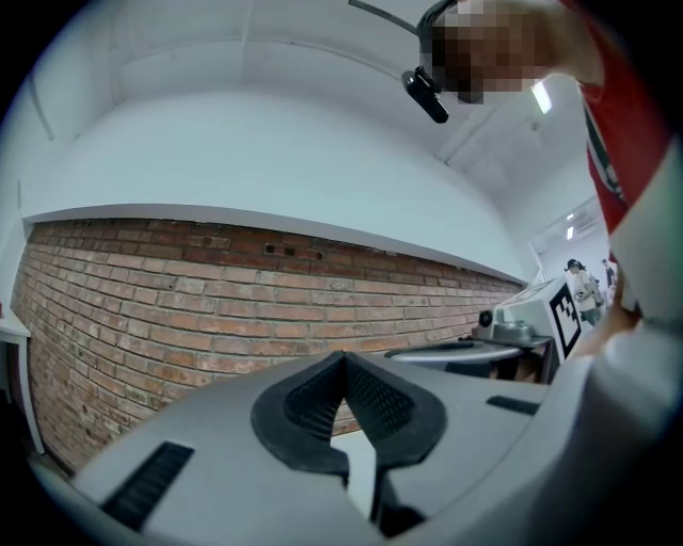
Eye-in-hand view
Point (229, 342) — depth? About 16.8 in from the camera.
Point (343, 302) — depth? About 24.3 in from the camera.
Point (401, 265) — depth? About 31.5 in from the camera.
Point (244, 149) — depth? About 21.3 in from the camera.
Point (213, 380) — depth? About 14.4 in from the camera.
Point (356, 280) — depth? About 26.5 in from the camera.
